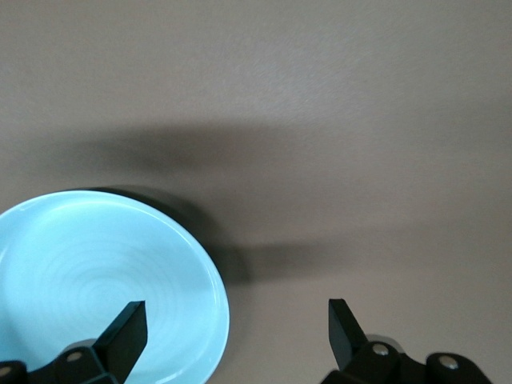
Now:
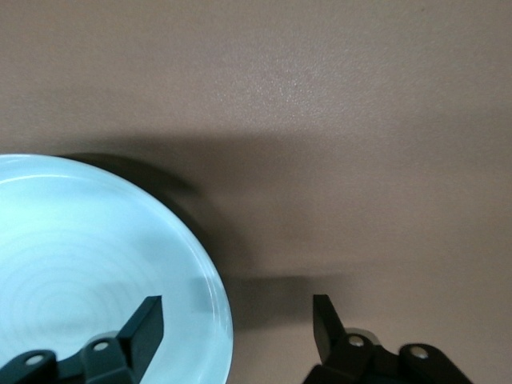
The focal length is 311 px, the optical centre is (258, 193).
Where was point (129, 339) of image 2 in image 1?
on the gripper
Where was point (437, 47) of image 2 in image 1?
[376, 107]
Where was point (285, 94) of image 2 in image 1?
[266, 142]
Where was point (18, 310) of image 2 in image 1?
[76, 295]
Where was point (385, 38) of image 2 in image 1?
[338, 101]
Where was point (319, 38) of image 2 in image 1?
[290, 102]
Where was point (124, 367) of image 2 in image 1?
on the gripper
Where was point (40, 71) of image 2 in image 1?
[92, 128]
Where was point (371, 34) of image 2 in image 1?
[328, 99]
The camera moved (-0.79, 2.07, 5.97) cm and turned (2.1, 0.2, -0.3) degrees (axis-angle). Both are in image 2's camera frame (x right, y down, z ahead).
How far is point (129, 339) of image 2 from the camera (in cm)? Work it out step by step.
Same point in image 1: it moves with the camera, so can't triangulate
Depth by eye ≈ 11.6 cm
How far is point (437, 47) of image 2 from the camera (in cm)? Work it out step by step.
Same point in image 1: (376, 107)
Lens distortion: small
Corrected for the turn = (376, 107) rotated by (-2.1, -0.2, 0.3) degrees = (374, 120)
Shift in y = 120 - 47 = 73 px
Pixels from centre = 120 - 193 = -73 px
Depth = (focal length × move down - pixels from centre × move ahead) / shift = (311 × 2.07 - (-73) × 5.97) / 73 = (643.77 - (-435.81)) / 73 = 1079.58 / 73 = 14.8 cm
